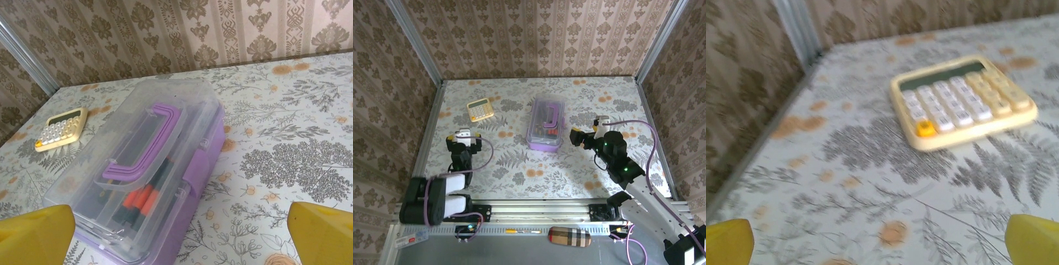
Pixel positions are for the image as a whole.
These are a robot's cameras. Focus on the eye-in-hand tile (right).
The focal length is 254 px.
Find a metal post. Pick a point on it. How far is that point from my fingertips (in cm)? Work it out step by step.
Where the fingertips would meet: at (879, 229), depth ≈ 9.4 cm
Metal post: at (794, 19), depth ≈ 49.5 cm
Ahead = object depth − fingertip depth = 49.5 − 9.4 = 40.1 cm
Right of the fingertips ≈ -15.9 cm
Down from the fingertips ≈ -26.5 cm
Total distance = √(ahead² + right² + down²) = √(40.1² + (-15.9)² + (-26.5)²) = 50.6 cm
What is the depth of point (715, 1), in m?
0.346
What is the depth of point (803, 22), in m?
0.509
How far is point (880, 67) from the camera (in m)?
0.400
